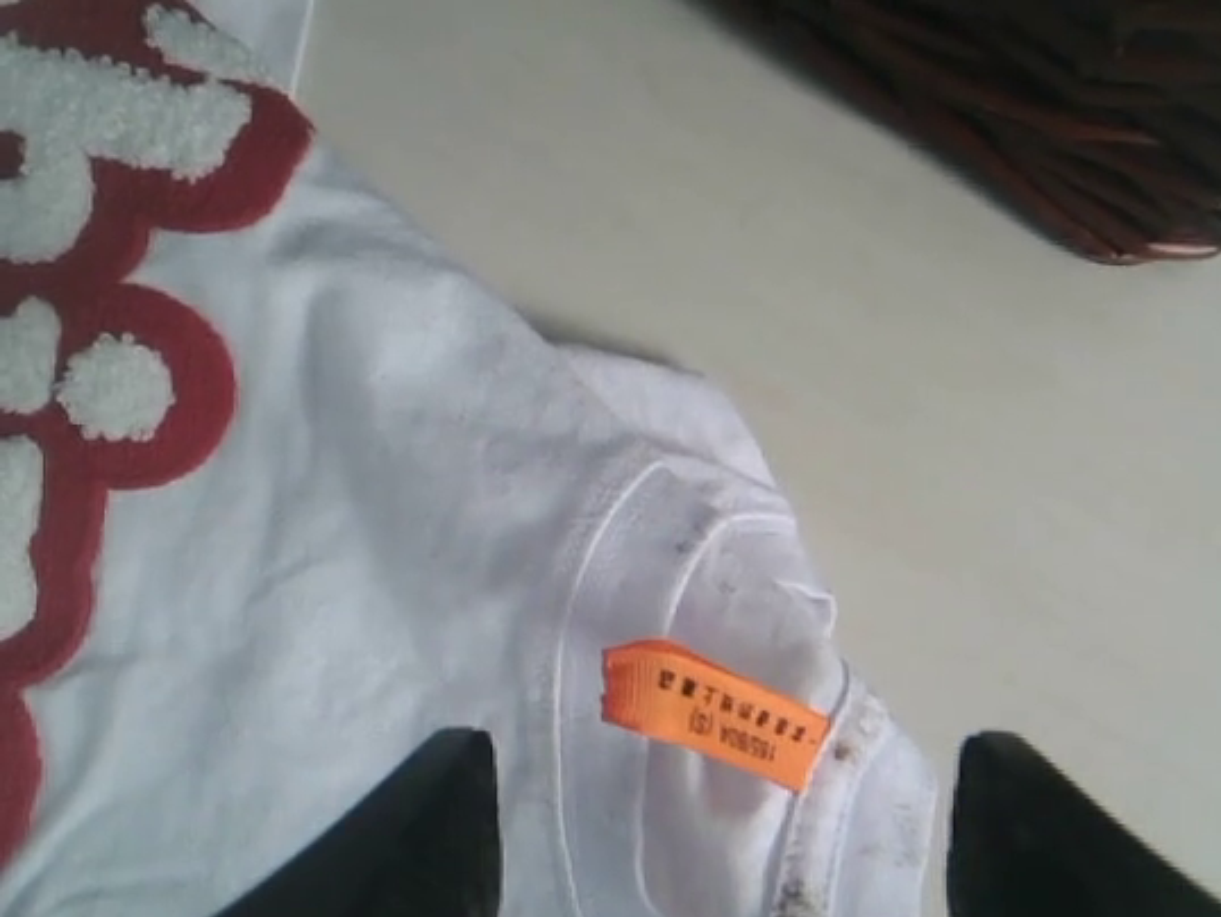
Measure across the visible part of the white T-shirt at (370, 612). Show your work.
Physical size: about 16.2 cm
Endpoints: (95, 577), (851, 674)
Size in the image = sqrt((851 - 95)^2 + (674 - 577)^2) = 762 px
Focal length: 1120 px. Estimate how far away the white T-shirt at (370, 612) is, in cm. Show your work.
Distance = focal length * physical size / size in the image = 1120 * 16.2 / 762 = 23.8 cm
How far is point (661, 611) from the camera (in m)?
0.24
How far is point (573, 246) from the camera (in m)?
0.25
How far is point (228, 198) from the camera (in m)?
0.24
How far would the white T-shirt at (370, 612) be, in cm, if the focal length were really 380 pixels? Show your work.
Distance = focal length * physical size / size in the image = 380 * 16.2 / 762 = 8.1 cm
